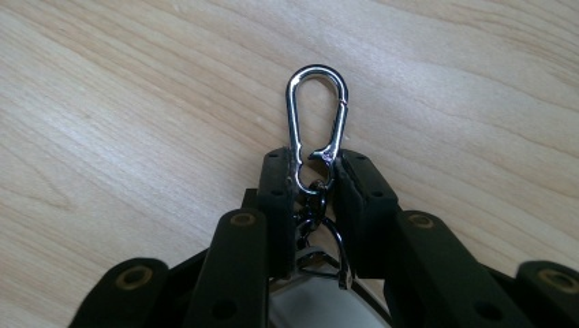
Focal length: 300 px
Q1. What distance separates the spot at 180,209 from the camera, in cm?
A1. 10.8 cm

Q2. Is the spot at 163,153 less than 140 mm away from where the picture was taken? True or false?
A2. True

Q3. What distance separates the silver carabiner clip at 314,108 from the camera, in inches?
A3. 4.3 in

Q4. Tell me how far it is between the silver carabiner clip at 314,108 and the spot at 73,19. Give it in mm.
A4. 89 mm

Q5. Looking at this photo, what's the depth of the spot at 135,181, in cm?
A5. 10.7 cm

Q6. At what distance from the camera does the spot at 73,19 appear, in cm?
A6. 10.1 cm

